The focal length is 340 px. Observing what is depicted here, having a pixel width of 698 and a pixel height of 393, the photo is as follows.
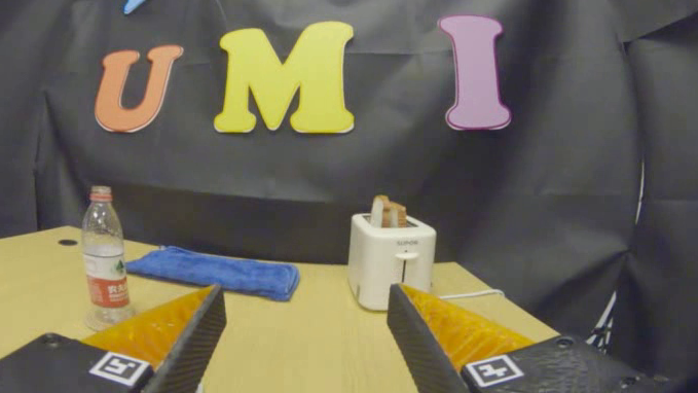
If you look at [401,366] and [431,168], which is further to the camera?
[431,168]

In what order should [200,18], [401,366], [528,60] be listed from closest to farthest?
[401,366]
[528,60]
[200,18]

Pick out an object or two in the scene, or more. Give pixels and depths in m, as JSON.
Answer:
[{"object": "bottle", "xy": [106, 261], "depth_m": 0.319}]

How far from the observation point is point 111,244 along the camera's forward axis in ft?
1.076

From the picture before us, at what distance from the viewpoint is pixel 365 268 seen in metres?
0.530

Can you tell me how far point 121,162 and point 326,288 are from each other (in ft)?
2.140

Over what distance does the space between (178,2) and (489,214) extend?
1089 mm

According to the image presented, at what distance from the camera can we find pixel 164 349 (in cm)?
9.0

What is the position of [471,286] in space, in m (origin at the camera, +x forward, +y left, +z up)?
(0.619, -0.252, -0.216)

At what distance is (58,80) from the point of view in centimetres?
70.7

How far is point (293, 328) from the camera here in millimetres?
456

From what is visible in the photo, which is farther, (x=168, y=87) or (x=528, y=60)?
(x=168, y=87)

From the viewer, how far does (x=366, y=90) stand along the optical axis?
26.90 inches

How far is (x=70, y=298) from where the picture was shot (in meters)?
0.365

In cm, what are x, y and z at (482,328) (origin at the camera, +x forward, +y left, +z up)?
(11.1, -5.3, -6.0)

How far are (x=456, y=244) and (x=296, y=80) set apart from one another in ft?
1.885

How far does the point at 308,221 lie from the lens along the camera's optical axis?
28.63 inches

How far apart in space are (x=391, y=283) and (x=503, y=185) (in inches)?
14.61
